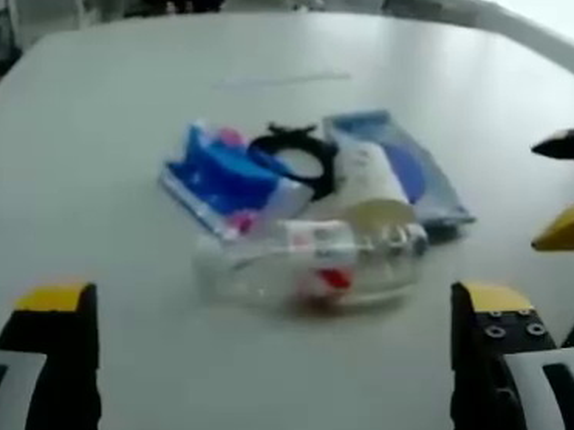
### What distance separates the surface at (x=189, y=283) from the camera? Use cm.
Approximately 25.1 cm.

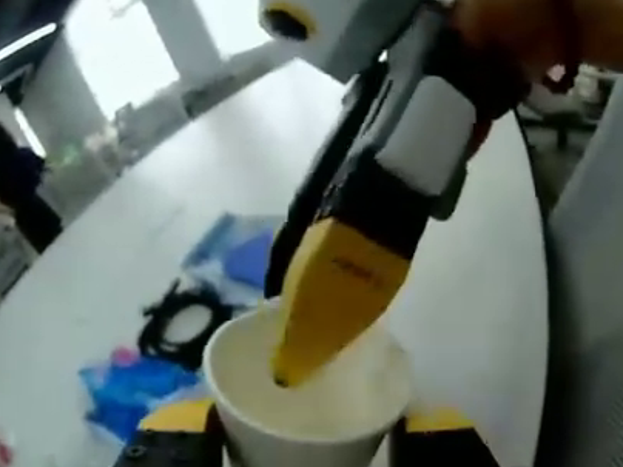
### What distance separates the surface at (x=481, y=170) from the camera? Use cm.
Approximately 37.3 cm.

